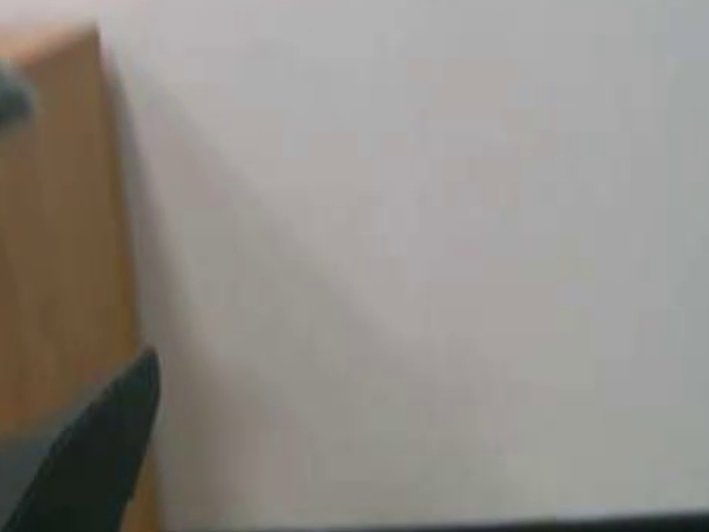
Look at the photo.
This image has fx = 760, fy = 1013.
The 3D distance between the spot at (192,139) and the spot at (684,389) comes to 50.6 cm.
The distance from the camera to the spot at (223,464) is 77.8 cm.
Along the camera's viewing axis, the spot at (325,231) is 70.2 cm out.
Measured from the camera, the spot at (415,45) is 65.0 cm away.
